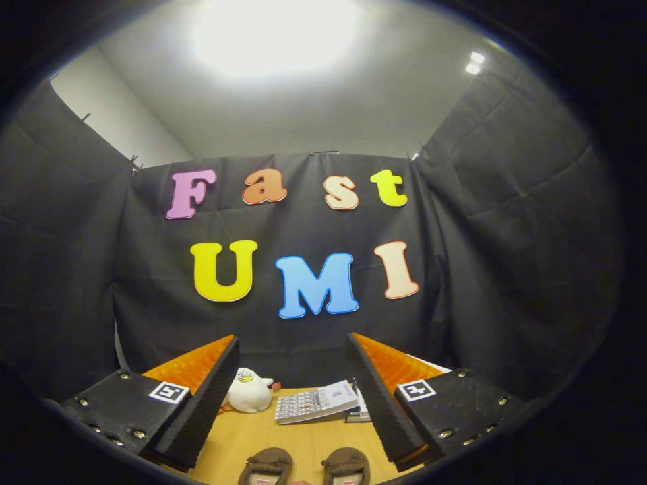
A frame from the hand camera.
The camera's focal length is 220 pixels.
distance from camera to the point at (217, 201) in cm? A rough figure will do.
102
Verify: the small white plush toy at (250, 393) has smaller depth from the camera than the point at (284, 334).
Yes
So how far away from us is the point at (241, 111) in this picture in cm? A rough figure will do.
177
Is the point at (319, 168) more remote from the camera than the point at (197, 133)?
No
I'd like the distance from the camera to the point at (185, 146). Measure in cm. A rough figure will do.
209
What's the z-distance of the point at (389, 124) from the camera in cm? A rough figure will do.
199
